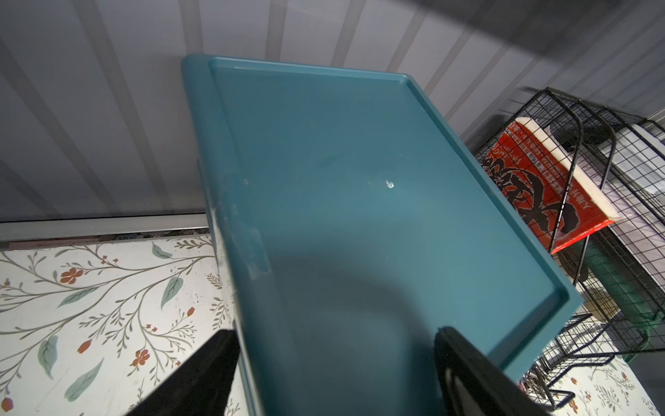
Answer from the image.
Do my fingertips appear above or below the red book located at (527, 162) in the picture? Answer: below
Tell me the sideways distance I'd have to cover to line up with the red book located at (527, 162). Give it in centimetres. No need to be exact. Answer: 25 right
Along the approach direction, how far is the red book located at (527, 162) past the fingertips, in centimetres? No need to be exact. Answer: 22
